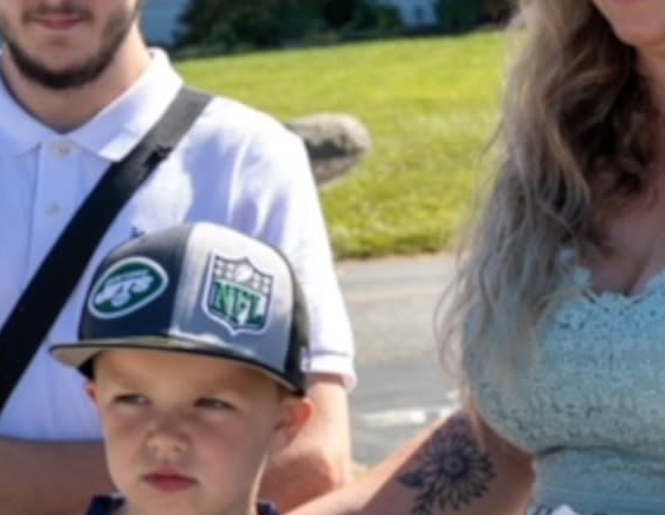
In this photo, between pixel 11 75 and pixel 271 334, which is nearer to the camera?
pixel 271 334

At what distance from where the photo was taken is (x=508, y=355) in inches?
118

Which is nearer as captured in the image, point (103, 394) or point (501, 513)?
point (103, 394)

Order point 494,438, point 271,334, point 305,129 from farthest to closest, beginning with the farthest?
point 305,129
point 494,438
point 271,334

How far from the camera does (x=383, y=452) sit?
9.64 metres

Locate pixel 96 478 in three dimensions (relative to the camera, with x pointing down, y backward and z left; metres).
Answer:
(0.29, -3.17, 0.31)

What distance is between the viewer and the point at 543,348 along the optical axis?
116 inches

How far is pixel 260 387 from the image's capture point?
282 cm

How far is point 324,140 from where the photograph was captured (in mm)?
18128

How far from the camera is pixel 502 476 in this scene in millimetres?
3333

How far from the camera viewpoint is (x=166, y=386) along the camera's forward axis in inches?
109

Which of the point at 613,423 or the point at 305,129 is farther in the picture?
the point at 305,129

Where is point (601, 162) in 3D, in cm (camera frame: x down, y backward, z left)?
(-12, -313, -35)

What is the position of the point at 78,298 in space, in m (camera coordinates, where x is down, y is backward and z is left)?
(0.05, -3.24, 0.34)

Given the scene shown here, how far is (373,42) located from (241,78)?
658 cm

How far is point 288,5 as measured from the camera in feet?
119

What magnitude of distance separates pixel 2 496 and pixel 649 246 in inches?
35.5

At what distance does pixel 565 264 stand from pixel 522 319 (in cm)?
9

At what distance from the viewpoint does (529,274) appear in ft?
9.86

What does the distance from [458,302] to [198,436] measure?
0.52 m

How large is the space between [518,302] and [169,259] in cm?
47

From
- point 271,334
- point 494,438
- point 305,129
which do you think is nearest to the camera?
point 271,334

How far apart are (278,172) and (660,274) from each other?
657 millimetres
